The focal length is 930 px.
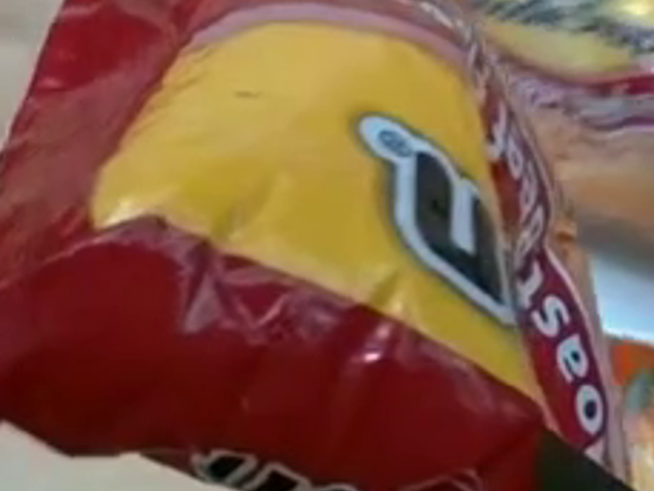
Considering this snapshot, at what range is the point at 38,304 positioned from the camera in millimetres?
66

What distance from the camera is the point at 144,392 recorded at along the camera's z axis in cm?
6.7

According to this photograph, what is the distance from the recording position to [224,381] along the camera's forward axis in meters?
0.066

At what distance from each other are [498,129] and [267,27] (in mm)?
28

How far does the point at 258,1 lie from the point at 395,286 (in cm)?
3.4

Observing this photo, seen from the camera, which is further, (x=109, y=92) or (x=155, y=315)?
(x=109, y=92)

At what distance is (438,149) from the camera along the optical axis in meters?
0.083

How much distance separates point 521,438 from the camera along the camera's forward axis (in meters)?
0.069

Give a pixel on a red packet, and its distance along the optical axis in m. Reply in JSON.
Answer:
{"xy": [289, 235], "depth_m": 0.070}

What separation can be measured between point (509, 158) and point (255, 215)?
0.131 feet

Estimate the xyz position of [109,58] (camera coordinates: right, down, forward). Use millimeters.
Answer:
(-21, -18, 92)

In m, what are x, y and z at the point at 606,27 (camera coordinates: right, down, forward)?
(0.070, -0.055, 0.233)

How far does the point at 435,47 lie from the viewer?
0.092 m

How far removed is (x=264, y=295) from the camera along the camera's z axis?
66mm

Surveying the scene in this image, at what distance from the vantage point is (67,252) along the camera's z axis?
0.216ft
